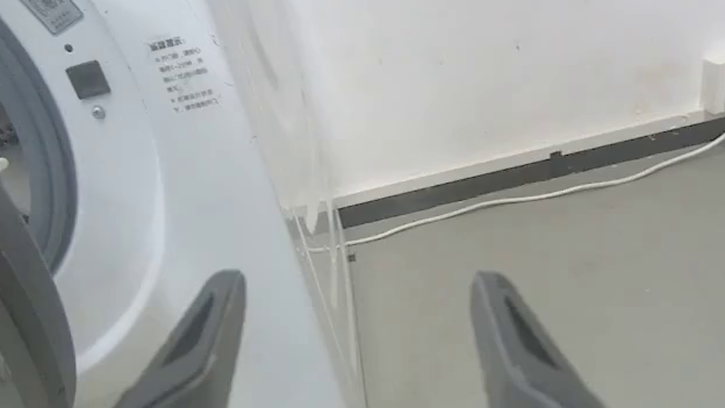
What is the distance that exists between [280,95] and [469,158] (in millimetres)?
521

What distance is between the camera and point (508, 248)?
36.41 inches

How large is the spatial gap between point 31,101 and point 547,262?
722mm

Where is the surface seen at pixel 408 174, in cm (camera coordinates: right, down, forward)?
(8.0, -5.1, 103.8)

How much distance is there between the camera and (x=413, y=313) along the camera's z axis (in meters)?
0.84

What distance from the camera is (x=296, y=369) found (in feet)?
1.64

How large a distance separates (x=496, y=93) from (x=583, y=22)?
6.63 inches

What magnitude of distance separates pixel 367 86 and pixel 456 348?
0.45 m

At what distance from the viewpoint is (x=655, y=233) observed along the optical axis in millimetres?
872

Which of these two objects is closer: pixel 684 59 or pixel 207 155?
pixel 207 155

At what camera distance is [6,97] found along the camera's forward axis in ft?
1.24

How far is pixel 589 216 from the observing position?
0.94m

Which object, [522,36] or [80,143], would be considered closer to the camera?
[80,143]

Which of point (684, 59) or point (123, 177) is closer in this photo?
point (123, 177)

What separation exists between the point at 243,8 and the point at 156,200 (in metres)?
0.18

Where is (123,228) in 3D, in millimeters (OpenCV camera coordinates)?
(-187, 19, 436)

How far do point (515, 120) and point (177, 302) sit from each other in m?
0.72

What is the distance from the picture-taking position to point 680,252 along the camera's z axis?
824 millimetres

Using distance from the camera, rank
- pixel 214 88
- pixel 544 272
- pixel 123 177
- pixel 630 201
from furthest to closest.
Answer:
pixel 630 201
pixel 544 272
pixel 123 177
pixel 214 88

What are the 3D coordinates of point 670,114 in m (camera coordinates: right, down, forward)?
(0.542, -0.157, 1.032)

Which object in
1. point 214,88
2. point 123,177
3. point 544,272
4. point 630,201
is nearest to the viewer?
point 214,88

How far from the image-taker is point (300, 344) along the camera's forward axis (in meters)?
0.48

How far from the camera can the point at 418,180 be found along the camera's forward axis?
1.04 meters
